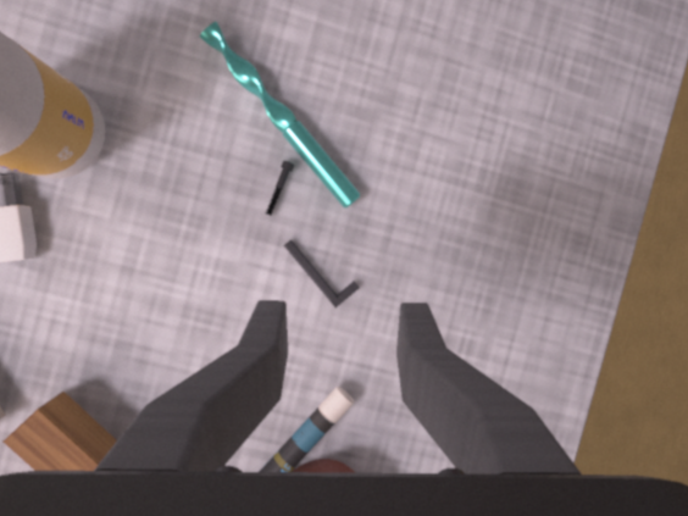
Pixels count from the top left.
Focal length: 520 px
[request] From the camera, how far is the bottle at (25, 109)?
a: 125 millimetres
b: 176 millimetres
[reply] b: 176 millimetres
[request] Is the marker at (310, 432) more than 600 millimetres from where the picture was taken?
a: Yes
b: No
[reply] b: No
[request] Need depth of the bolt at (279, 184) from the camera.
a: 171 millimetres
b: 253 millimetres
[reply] b: 253 millimetres
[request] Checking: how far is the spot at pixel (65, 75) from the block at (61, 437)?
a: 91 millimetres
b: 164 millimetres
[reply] b: 164 millimetres
